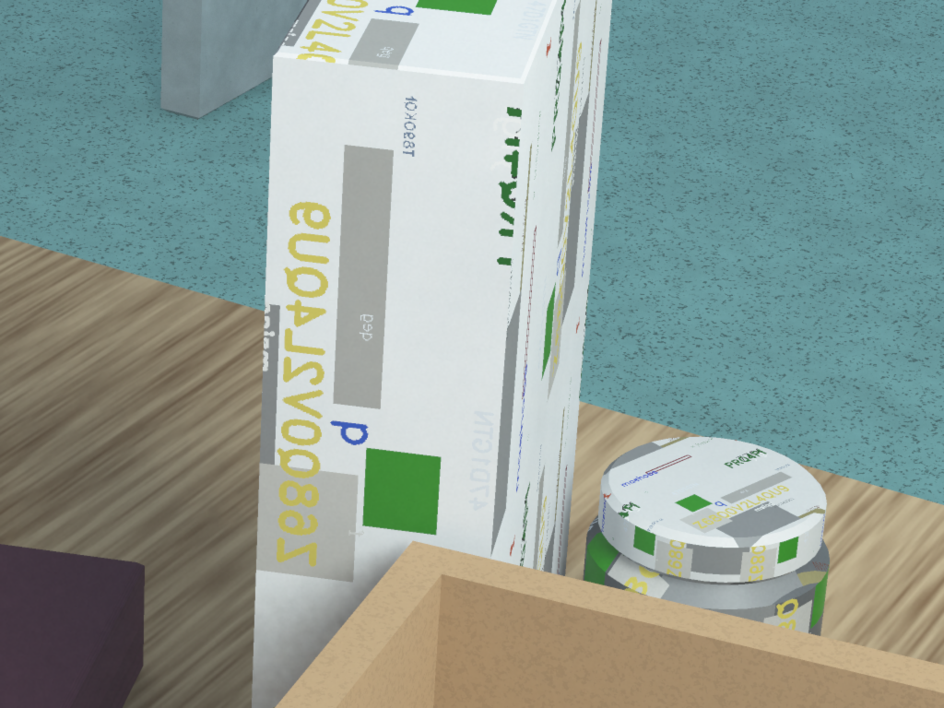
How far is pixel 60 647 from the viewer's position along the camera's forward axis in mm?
924

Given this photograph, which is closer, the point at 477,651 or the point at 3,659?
the point at 477,651

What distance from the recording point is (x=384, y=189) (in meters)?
0.695

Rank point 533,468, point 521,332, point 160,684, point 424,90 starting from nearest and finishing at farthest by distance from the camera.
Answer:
point 424,90
point 521,332
point 533,468
point 160,684

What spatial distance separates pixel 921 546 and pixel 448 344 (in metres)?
0.419

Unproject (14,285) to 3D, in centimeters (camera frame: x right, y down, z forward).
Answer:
(-17.6, -2.6, 123.6)

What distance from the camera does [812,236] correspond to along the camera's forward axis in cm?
284.0

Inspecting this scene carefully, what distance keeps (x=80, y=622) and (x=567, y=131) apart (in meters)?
0.240

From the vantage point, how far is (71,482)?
1.096 meters

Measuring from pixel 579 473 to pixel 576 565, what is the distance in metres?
0.065

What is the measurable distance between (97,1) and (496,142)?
2636 millimetres

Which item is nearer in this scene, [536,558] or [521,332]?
[521,332]

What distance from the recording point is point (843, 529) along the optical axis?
43.23 inches

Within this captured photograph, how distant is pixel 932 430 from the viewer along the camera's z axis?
2.511 metres

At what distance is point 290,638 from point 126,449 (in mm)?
382

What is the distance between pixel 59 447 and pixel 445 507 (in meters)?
0.416

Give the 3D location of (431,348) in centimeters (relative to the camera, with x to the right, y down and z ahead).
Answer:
(-0.9, -0.1, 71.0)

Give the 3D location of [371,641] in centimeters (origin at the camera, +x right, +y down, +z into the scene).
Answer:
(-2.1, 6.1, 68.6)

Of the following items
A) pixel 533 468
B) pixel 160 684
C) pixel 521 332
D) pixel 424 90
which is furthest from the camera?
pixel 160 684

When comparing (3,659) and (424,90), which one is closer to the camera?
(424,90)

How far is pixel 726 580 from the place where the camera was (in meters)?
0.887

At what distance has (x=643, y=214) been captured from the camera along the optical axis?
2.862 metres

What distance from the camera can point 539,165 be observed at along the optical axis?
0.734 m
